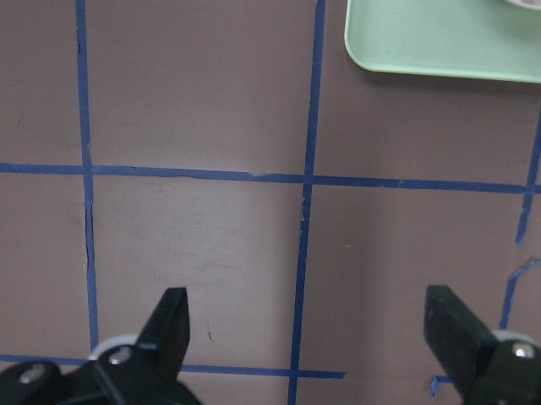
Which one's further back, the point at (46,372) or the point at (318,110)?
the point at (318,110)
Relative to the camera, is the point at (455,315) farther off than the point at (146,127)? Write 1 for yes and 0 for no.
0
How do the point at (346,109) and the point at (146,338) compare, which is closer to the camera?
the point at (146,338)
